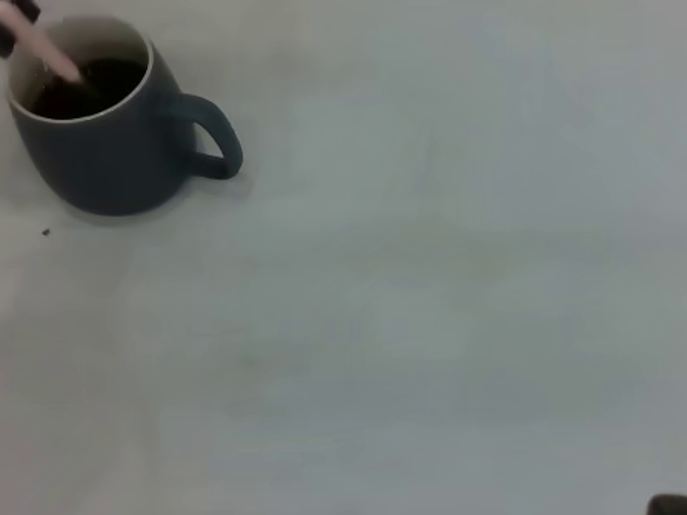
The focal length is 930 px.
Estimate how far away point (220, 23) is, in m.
0.64
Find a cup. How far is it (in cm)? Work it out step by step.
Location: (116, 162)
Edges: (26, 149), (178, 86)
Span in pixels = sqrt((178 - 26)**2 + (149 - 86)**2) = 165 px
True span ~ 8.9 cm
Distance = focal length * true span / span in pixels = 930 * 8.9 / 165 = 50.2 cm
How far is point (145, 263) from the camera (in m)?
0.55
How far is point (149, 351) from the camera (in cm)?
52.1
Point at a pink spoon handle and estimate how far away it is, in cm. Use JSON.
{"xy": [54, 57], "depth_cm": 50.3}
